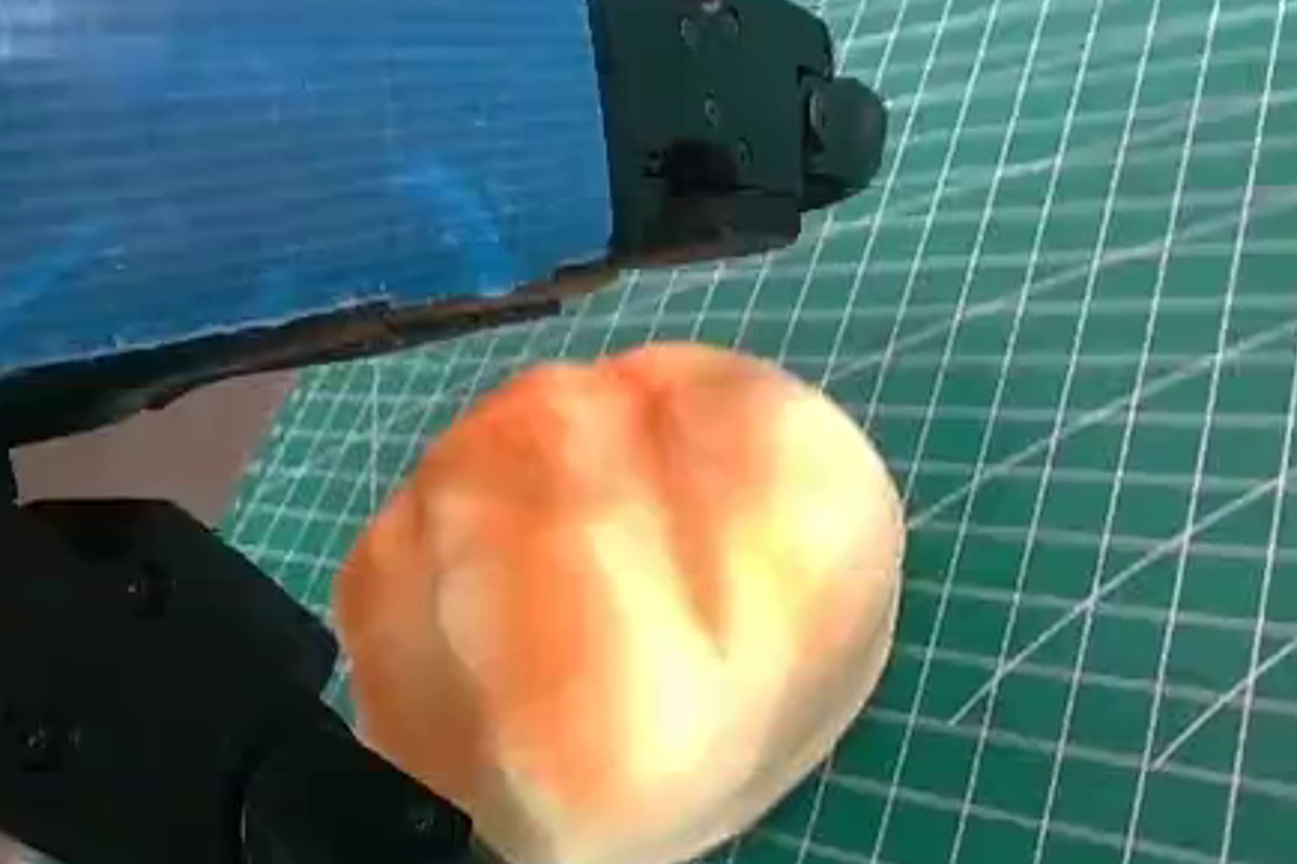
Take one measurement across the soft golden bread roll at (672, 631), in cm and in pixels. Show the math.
Real span ≈ 6.4 cm
Edge pixels: (440, 440), (823, 756)
Span in the image = √((823 - 440)² + (756 - 440)²) = 497 px
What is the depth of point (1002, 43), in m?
0.212
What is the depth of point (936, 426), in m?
0.178
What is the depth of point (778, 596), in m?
0.133
